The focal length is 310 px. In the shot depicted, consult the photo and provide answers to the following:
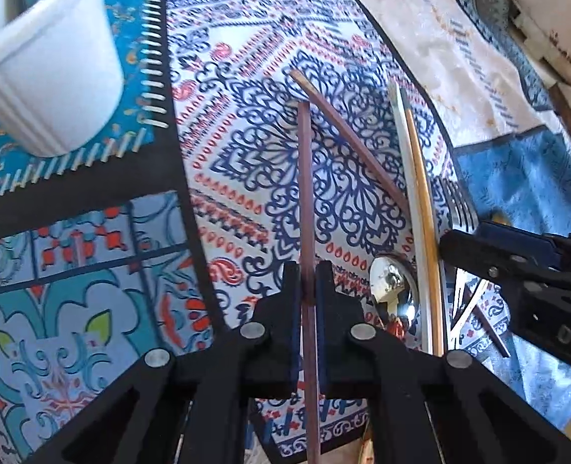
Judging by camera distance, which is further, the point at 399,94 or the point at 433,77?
the point at 433,77

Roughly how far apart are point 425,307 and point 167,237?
0.449 feet

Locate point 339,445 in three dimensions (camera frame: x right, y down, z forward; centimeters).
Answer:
(2.5, 11.3, 13.1)

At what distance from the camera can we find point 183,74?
16.5 cm

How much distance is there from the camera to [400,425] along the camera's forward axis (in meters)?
0.051

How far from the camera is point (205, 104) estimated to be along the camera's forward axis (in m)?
0.165

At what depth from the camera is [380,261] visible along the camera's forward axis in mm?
159

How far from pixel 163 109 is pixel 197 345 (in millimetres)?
128

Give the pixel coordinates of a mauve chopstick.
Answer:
[305, 182]

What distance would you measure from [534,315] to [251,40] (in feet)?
0.727

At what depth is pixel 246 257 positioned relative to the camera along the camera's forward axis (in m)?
0.149

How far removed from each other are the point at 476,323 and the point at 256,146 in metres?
0.170

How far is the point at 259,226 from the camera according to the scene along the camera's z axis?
153mm

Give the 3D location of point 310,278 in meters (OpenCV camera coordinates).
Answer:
(0.010, 0.018, 0.120)

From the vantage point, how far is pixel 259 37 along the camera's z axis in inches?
7.24

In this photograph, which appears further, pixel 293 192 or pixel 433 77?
pixel 433 77

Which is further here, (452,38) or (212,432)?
(452,38)

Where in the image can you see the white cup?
(43, 56)

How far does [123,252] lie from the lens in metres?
0.138
